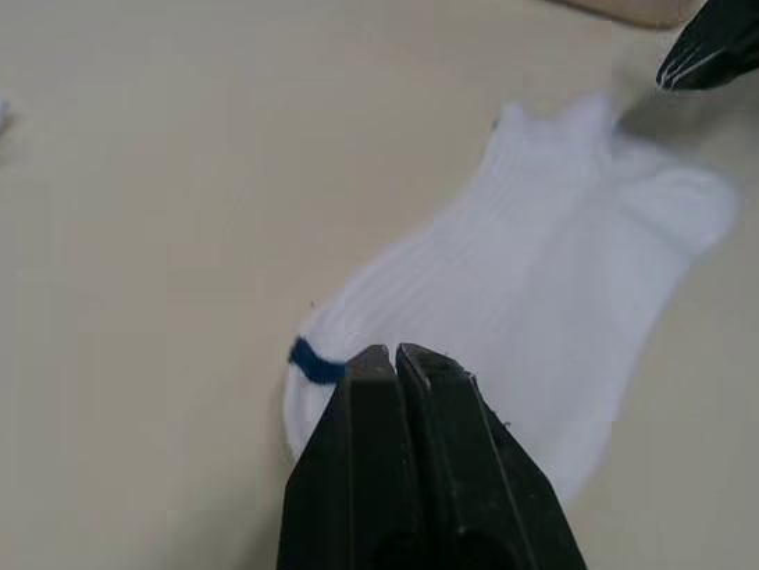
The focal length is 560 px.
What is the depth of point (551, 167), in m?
0.225
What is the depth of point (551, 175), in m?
0.221
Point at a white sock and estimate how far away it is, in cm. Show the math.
Position in the image: (541, 281)
Opposite edges: (395, 245), (629, 376)
Apparent size = √((629 - 395)² + (376 - 245)²) = 268 px
True size ≈ 7.9 cm
Distance from the camera = focal length · true size / apparent size = 560 · 7.9 / 268 = 16.5 cm
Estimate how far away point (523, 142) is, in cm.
23.7
